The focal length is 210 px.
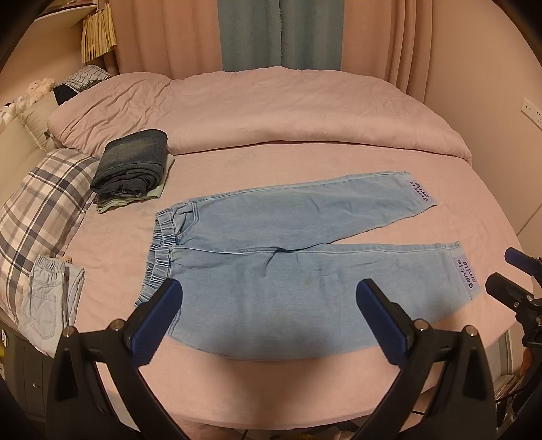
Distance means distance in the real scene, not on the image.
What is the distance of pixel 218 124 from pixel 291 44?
852 mm

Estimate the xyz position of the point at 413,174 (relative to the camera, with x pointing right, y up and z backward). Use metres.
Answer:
(0.425, 0.139, -0.508)

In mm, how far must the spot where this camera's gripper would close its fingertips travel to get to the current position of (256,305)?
194

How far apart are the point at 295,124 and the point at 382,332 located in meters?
0.596

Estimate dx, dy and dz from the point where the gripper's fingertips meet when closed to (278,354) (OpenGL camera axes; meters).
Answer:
(0.010, -0.152, -0.119)

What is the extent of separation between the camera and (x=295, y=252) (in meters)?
0.360

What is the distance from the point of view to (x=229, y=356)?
0.247 meters

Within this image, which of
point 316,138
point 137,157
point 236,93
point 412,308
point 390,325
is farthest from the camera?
point 236,93

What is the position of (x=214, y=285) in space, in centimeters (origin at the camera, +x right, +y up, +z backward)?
(-9.2, -10.5, -32.0)

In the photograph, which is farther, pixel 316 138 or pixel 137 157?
pixel 316 138

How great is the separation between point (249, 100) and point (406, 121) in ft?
1.942

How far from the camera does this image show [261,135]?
581mm

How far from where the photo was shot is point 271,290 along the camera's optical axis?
0.317m

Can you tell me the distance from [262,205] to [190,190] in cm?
19.7

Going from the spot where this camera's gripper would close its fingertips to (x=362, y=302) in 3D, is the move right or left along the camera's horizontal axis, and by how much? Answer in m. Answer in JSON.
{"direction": "right", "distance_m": 0.050}

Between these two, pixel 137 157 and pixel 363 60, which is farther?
pixel 363 60

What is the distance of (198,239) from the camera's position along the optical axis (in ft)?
1.228

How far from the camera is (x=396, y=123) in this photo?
0.565 metres

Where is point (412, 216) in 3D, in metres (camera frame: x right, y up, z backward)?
(0.326, 0.011, -0.403)

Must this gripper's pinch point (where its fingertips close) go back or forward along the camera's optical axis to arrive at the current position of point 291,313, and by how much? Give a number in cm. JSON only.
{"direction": "forward", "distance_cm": 16.0}

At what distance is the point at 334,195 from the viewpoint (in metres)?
0.438

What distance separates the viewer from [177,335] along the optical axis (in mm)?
259

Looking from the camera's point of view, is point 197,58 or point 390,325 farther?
point 197,58

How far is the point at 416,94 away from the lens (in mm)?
1069

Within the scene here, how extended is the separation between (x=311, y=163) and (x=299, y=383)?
49.7 cm

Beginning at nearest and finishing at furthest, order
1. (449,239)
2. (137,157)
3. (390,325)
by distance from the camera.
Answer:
(390,325) < (449,239) < (137,157)

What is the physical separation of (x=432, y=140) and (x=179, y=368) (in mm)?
960
